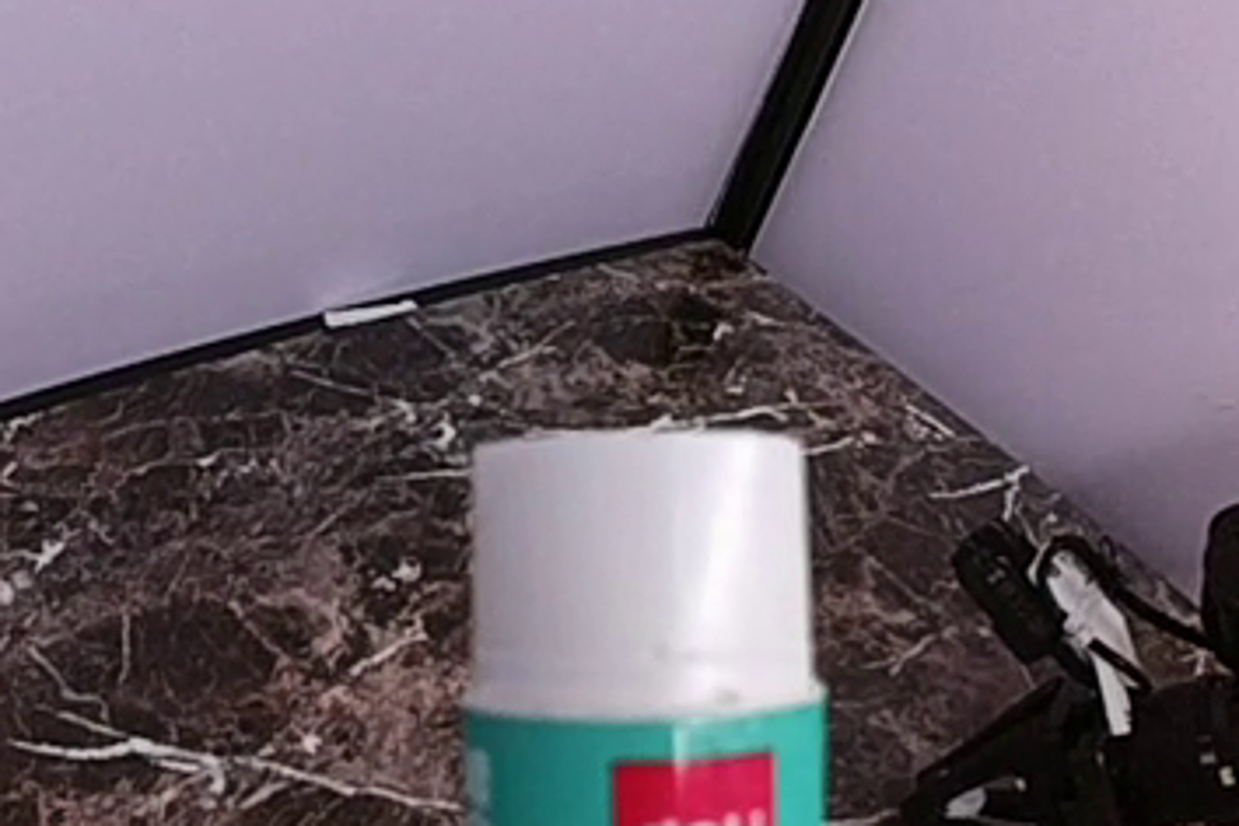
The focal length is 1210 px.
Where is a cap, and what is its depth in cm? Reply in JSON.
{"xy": [642, 558], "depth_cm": 6.7}
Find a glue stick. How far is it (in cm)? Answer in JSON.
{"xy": [642, 694], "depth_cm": 6.6}
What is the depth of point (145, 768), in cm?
40.7
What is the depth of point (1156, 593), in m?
0.74
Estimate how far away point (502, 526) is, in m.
0.07
